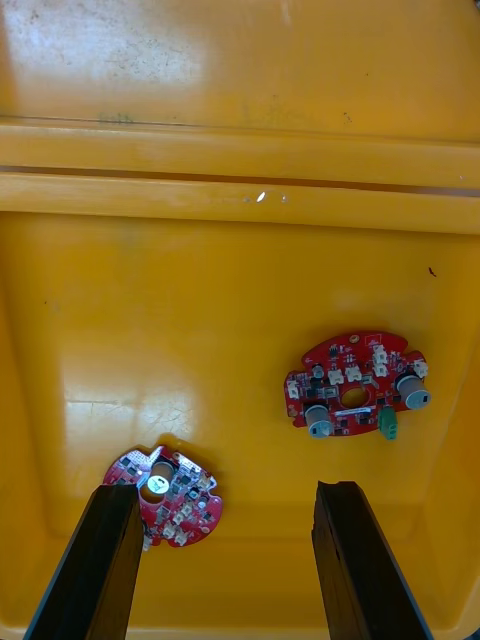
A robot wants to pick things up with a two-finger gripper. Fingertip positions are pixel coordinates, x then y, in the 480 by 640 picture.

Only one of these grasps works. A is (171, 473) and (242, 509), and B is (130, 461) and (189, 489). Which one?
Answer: B

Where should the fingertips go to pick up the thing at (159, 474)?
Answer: [[133, 471], [186, 479]]

